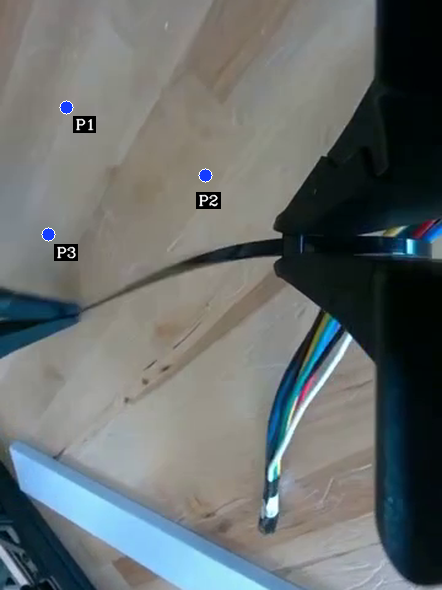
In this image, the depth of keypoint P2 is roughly 17cm.
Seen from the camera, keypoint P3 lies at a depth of 24cm.
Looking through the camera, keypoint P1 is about 20cm away.
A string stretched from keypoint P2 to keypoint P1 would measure 9cm.
